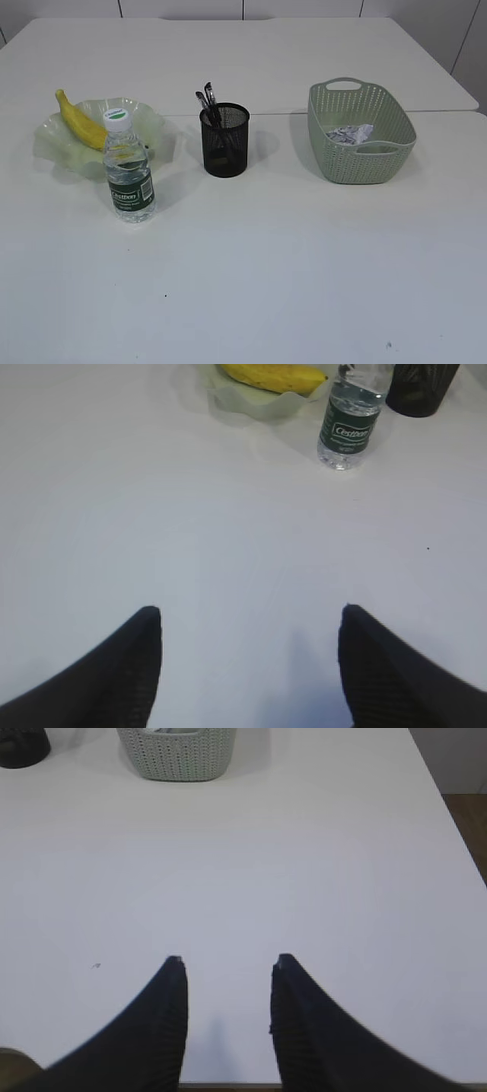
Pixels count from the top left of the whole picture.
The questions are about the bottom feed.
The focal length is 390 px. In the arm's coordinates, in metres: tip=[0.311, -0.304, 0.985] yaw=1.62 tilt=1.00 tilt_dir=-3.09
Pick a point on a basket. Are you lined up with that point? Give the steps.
Basket: pixel (175, 747)
Spot straight below the gripper: (223, 1071)
Error right in the image: about -0.057 m
Error up in the image: about 0.349 m
Image right, in the arm's axes = (cos(yaw), sin(yaw)) = (cos(1.62), sin(1.62)) = (-0.049, 0.999)
Image up, in the arm's axes = (-sin(yaw), cos(yaw)) = (-0.999, -0.049)
Move = error right * image right + error up * image up = -0.057 * (-0.049, 0.999) + 0.349 * (-0.999, -0.049) = (-0.346, -0.074) m
New position = tip + move = (0.311, -0.304) + (-0.346, -0.074) = (-0.035, -0.378) m
Distance to move = sqrt((-0.346)^2 + (-0.074)^2) = 0.354 m
Lined up (within 0.02 m)? 0.354 >= 0.02, so no
